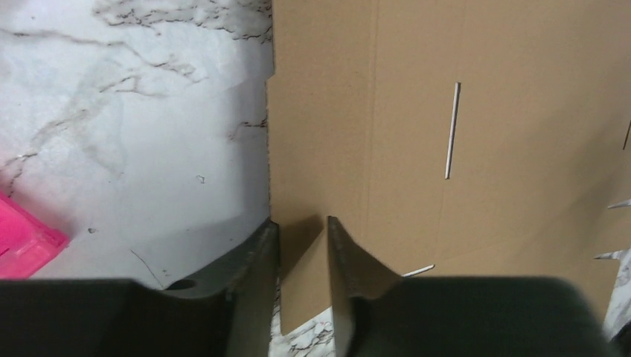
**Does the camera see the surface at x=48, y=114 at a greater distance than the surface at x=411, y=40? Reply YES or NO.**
NO

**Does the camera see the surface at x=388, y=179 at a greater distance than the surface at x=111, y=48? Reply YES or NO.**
YES

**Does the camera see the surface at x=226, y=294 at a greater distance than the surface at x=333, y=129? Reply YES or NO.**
NO

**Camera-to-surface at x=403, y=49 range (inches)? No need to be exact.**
6 inches

